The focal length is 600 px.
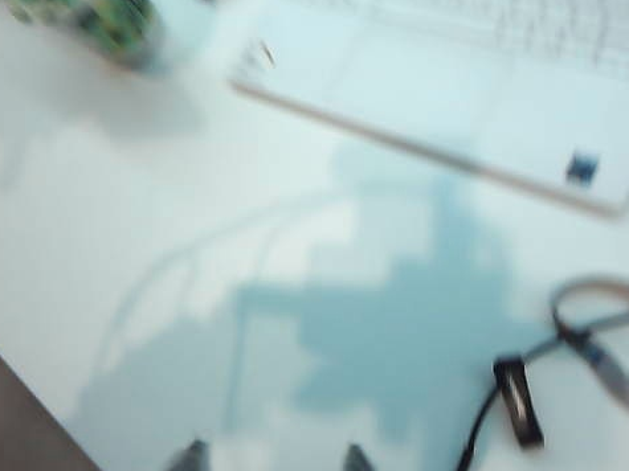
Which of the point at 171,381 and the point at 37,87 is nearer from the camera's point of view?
the point at 171,381

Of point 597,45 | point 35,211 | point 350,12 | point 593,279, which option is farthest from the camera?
point 35,211

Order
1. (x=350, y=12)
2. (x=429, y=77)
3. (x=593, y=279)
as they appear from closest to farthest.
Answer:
(x=593, y=279) → (x=429, y=77) → (x=350, y=12)

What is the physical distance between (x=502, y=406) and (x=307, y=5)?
33.2 cm

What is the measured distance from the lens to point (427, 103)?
1.329ft

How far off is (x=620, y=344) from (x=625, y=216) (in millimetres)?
72

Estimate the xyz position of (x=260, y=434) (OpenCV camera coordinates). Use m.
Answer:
(-0.034, 0.124, 0.383)

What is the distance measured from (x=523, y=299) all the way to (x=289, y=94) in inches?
9.02

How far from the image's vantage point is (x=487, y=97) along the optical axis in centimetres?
38.8

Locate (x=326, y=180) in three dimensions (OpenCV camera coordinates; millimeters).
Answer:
(8, -39, 422)

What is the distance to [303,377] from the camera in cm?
38.2

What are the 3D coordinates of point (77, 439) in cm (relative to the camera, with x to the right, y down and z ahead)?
(-16.7, 14.4, 43.7)

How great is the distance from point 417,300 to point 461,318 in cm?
2.8

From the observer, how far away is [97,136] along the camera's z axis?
0.53m

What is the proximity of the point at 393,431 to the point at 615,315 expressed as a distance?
0.453ft

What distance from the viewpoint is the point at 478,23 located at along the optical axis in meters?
0.41

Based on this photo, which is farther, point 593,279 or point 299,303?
point 299,303

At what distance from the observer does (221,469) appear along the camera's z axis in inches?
15.21

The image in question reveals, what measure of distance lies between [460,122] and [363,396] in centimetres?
18.5

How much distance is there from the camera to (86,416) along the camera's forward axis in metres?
0.44

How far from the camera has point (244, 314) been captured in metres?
0.41

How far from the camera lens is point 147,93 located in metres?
0.52

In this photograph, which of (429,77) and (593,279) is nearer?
(593,279)
